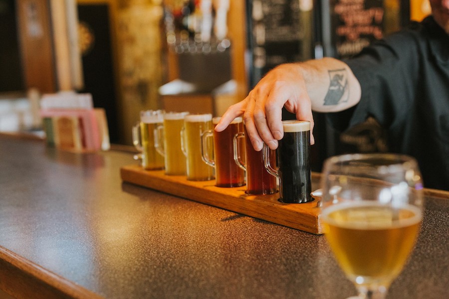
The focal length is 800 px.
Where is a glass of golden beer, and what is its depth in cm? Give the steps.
Position in the image: (195, 146)
Edges: (194, 114), (198, 180)
Apparent span = sqrt((198 - 194)^2 + (180 - 114)^2) = 66 px
Physical span ≈ 10.3 cm
Depth = focal length * physical span / apparent span = 800 * 10.3 / 66 = 124.8 cm
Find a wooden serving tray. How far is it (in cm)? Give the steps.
Position in the image: (231, 199)
Edges: (120, 172), (318, 220)
Apparent span = sqrt((318 - 120)^2 + (220 - 172)^2) = 204 px
Physical span ≈ 29.0 cm
Depth = focal length * physical span / apparent span = 800 * 29.0 / 204 = 113.7 cm
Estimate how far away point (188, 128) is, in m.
1.244
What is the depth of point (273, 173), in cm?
110.3
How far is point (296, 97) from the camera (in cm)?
113.9
